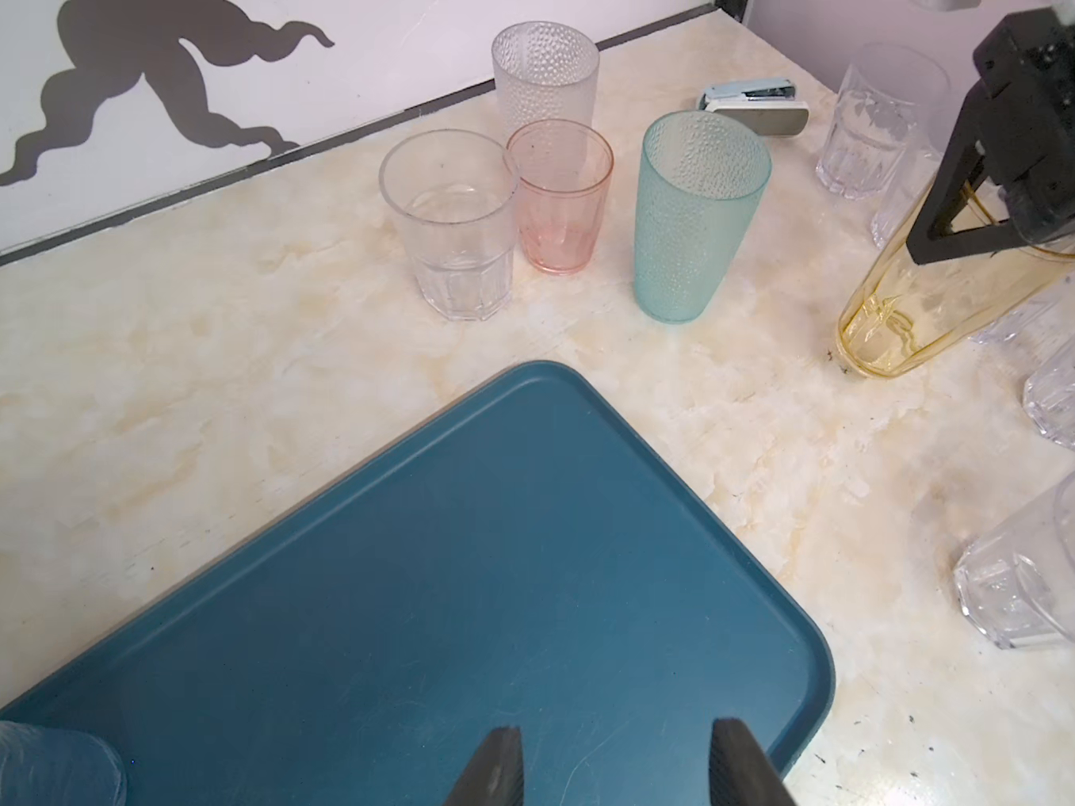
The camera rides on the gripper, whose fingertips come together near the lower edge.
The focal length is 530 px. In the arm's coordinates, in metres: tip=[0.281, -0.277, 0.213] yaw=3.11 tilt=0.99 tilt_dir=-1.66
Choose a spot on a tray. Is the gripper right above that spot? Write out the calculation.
Tray: at (510, 576)
Going straight down, the gripper lands at: (574, 772)
Gap right in the image ≈ -0.038 m
Gap up in the image ≈ 0.092 m
Image right, in the arm's axes = (cos(yaw), sin(yaw)) = (cos(3.11), sin(3.11)) = (-1.000, 0.032)
Image up, in the arm's axes = (-sin(yaw), cos(yaw)) = (-0.032, -1.000)
Move = gap right × image right + gap up × image up = -0.038 × (-1.000, 0.032) + 0.092 × (-0.032, -1.000) = (0.035, -0.093) m
Target = tip + move = (0.281, -0.277) + (0.035, -0.093) = (0.316, -0.370) m
Length of the move = √(0.035² + (-0.093)²) = 0.099 m
Lined up (within 0.02 m)? 0.099 ≥ 0.02, so no
